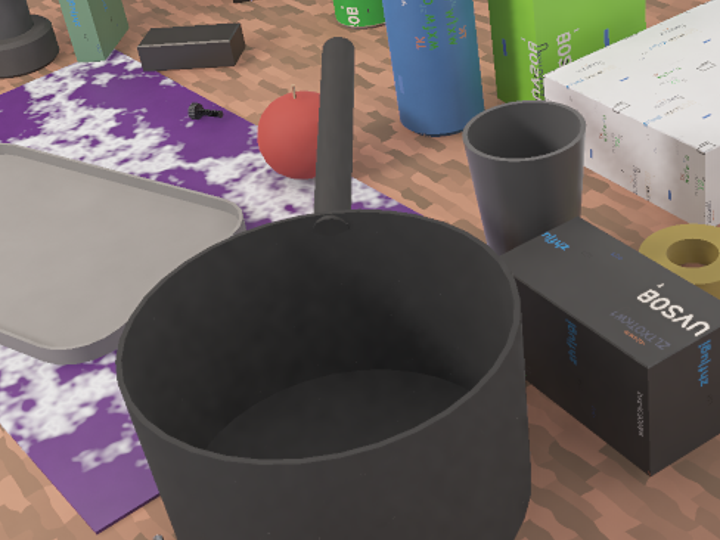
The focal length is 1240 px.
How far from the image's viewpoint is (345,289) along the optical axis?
71.3 centimetres

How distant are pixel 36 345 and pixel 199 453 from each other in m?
0.30

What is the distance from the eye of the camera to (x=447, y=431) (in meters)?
0.54

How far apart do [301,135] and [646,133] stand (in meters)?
0.25

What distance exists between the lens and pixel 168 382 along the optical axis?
0.67 m

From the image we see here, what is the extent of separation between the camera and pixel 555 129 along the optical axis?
0.76 m

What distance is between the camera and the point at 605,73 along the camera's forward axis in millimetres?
892

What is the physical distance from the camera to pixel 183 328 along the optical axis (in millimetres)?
675

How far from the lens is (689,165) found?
803 millimetres

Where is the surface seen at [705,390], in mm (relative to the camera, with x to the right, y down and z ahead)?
(179, 62, 639)

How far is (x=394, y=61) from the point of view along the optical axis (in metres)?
0.96

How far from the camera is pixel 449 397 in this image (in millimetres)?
713

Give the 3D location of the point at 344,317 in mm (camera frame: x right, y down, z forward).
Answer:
(-9, 28, 725)

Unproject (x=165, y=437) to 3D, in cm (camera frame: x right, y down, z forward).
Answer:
(-8.7, 7.5, 55.2)
